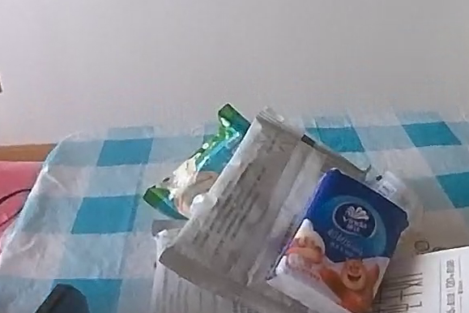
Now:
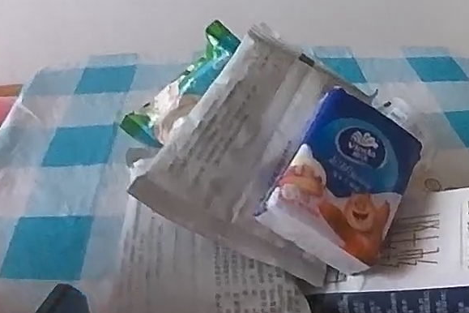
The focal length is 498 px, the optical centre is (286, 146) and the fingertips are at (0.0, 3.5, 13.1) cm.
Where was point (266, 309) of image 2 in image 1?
out of view
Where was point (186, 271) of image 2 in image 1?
out of view
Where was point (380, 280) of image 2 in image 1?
out of view
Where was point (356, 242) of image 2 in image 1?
[350, 299]
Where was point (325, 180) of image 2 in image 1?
[324, 249]
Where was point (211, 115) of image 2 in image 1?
[227, 194]
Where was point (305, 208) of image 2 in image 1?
[308, 273]
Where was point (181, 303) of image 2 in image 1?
out of view
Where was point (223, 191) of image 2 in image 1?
[239, 260]
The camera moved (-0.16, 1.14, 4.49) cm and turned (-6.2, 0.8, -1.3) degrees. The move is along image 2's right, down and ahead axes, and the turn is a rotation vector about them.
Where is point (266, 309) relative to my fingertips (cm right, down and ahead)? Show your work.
Same point in image 1: out of view, so can't triangulate
Estimated depth ≈ 20.7 cm
Right of the camera ≈ -0.8 cm
Down from the camera ≈ 7.0 cm
From the fingertips = (right, down, depth) - fingertips = (-0.8, 7.0, 20.7) - (0.0, 3.5, 13.1) = (-0.8, 3.5, 7.6) cm
Between the fingers? no
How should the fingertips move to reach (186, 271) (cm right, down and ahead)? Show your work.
Same point in image 1: out of view, so can't triangulate
Estimated depth ≈ 21.8 cm
Right of the camera ≈ -4.5 cm
Down from the camera ≈ 5.6 cm
From the fingertips = (right, down, depth) - fingertips = (-4.5, 5.6, 21.8) - (0.0, 3.5, 13.1) = (-4.5, 2.1, 8.7) cm
Between the fingers? no
